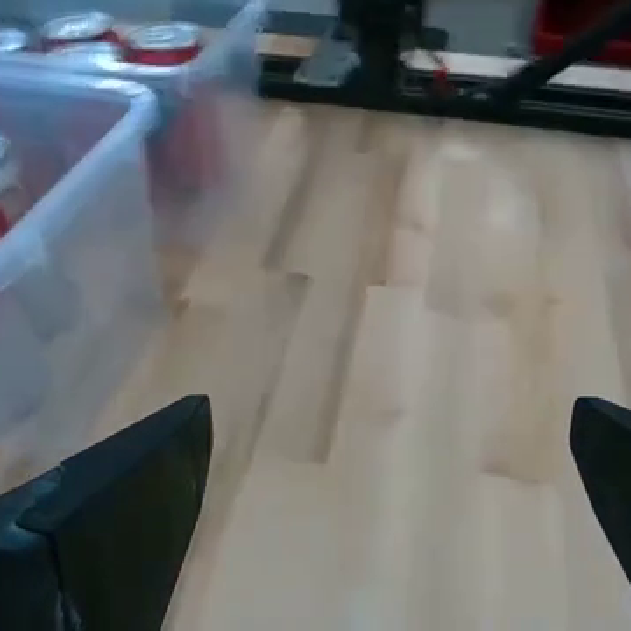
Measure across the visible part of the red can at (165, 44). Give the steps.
Actual size: about 5.5 cm
Edge pixels: (129, 48), (200, 41)
Size in the image = sqrt((200 - 129)^2 + (48 - 41)^2) = 71 px
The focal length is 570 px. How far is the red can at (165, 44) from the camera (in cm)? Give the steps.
Distance = focal length * actual size / size in the image = 570 * 5.5 / 71 = 44.2 cm
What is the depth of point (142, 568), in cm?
7.8
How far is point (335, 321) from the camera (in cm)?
40.2
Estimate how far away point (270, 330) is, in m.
0.40
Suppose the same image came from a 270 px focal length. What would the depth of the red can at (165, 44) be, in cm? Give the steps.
Distance = focal length * actual size / size in the image = 270 * 5.5 / 71 = 20.9 cm
